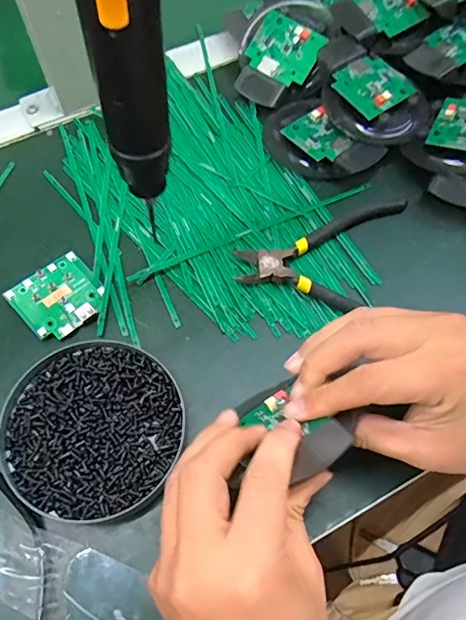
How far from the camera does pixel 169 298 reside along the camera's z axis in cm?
35.8

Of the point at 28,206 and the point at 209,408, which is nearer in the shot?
the point at 209,408

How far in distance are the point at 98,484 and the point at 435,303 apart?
0.268 meters

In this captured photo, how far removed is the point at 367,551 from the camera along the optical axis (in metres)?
0.452

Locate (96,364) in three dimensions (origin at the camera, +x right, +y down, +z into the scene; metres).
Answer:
(-0.090, 0.036, 0.314)

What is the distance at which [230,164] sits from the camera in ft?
1.362

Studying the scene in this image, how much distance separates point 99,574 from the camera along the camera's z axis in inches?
10.66

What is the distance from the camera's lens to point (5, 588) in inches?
10.41

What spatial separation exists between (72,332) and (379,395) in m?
0.216

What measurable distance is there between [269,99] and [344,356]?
28.0 cm

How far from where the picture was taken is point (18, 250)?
382 mm

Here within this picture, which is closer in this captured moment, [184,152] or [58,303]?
[58,303]

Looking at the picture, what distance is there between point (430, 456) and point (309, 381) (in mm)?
75

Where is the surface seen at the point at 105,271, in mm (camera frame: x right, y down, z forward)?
(-96, -29, 367)

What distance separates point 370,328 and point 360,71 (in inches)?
10.74

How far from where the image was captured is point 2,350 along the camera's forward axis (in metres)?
0.339

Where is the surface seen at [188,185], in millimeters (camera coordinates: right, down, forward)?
(-36, -101, 402)

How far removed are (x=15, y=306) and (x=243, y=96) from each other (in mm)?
271

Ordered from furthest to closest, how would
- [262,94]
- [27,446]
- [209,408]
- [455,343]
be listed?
1. [262,94]
2. [209,408]
3. [27,446]
4. [455,343]

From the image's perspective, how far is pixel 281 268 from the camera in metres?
0.354

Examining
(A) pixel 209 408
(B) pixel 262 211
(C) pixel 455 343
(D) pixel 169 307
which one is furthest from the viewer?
(B) pixel 262 211

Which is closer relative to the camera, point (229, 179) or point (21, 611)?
point (21, 611)

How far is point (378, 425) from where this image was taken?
25.8 cm
